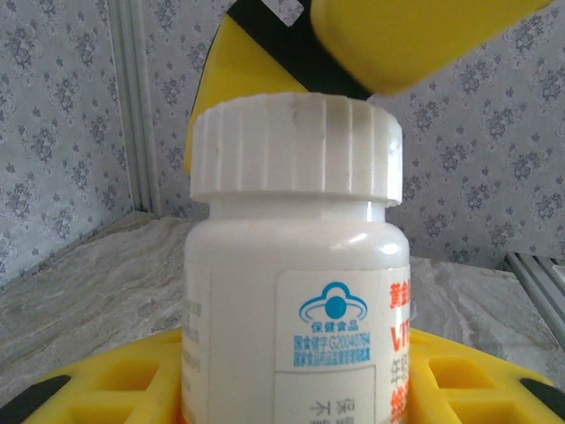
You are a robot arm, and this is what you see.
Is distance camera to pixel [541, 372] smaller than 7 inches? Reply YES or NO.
NO
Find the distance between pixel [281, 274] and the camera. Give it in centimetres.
4.9 centimetres
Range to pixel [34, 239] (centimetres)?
50.9 centimetres
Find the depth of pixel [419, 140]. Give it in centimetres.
59.5 centimetres
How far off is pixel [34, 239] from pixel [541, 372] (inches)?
27.1 inches
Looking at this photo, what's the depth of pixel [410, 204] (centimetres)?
64.1 centimetres
